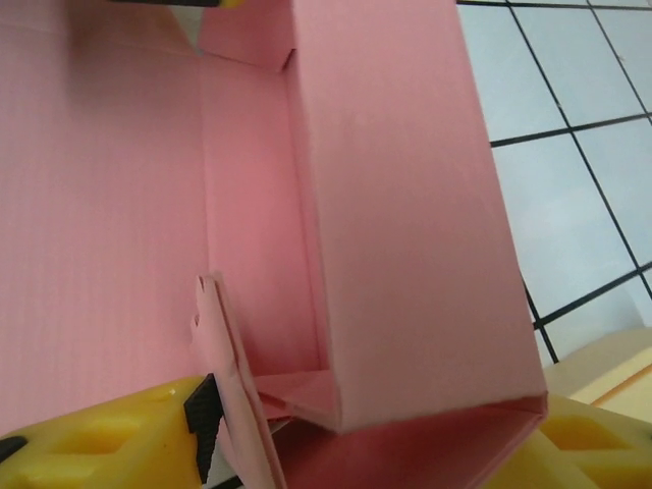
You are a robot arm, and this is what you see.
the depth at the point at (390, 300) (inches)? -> 2.6in
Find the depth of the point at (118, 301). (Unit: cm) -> 13.3cm
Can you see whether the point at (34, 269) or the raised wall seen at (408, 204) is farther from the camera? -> the point at (34, 269)
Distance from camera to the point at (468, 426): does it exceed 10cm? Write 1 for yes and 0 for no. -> 0
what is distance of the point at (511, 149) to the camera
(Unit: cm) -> 23.6cm
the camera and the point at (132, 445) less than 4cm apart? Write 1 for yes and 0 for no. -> 0
